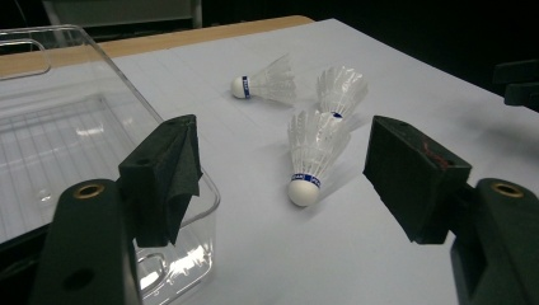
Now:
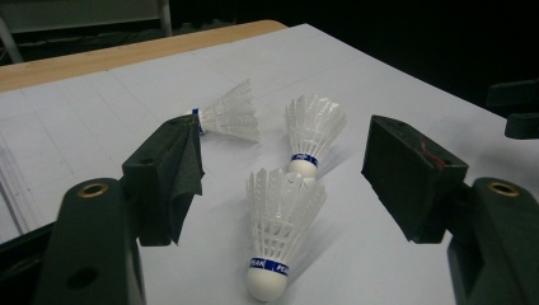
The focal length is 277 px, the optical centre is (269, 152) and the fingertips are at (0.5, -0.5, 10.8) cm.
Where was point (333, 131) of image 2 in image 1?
[357, 96]
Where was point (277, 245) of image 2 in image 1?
[312, 165]
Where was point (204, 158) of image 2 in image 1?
[251, 115]
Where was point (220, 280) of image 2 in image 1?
[267, 193]
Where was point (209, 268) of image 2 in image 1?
[258, 185]
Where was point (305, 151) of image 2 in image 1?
[333, 110]
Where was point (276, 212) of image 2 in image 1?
[313, 142]
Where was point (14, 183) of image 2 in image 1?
[106, 123]
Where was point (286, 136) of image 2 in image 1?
[317, 102]
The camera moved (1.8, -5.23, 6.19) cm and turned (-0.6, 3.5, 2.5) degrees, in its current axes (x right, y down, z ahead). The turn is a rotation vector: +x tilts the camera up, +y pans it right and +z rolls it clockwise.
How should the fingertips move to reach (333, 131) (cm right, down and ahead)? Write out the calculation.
Same point in image 1: (357, 96)
Lens distortion: small
Corrected for the turn = (357, 96) rotated by (0.6, -3.5, -2.5) degrees = (336, 91)
Shift in y = 91 - 131 = -40 px
Pixels from centre = 91 - 152 = -61 px
Depth = (focal length · move down - pixels from centre · move ahead) / shift = (277 · (-5.23) - (-61) · 6.19) / (-40) = (-1448.71 - (-377.59)) / (-40) = -1071.12 / (-40) = 26.8 cm
Right of the camera = (x - centre x) · depth / focal length = (333 - 269) · 26.8 / 277 = 6.2 cm
Down from the camera = (y - centre y) · depth / focal length = (131 - 152) · 26.8 / 277 = -2.0 cm
Offset = (right, down, depth) - fingertips = (6.2, -2.0, 26.8) - (0.5, -0.5, 10.8) = (5.7, -1.5, 16.0) cm
Between the fingers? no
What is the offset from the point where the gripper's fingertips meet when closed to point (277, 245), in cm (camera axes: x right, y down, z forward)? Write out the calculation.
Same point in image 1: (312, 165)
Lens distortion: small
Corrected for the turn = (312, 165) rotated by (0.6, -3.5, -2.5) degrees = (295, 161)
Shift in y = 161 - 245 = -84 px
Pixels from centre = 161 - 152 = 9 px
Depth = (focal length · move down - pixels from centre · move ahead) / shift = (277 · (-5.23) - 9 · 6.19) / (-84) = (-1448.71 - 55.71) / (-84) = -1504.42 / (-84) = 17.9 cm
Right of the camera = (x - centre x) · depth / focal length = (277 - 269) · 17.9 / 277 = 0.5 cm
Down from the camera = (y - centre y) · depth / focal length = (245 - 152) · 17.9 / 277 = 6.0 cm
Offset = (right, down, depth) - fingertips = (0.5, 6.0, 17.9) - (0.5, -0.5, 10.8) = (0.0, 6.5, 7.1) cm
Between the fingers? no
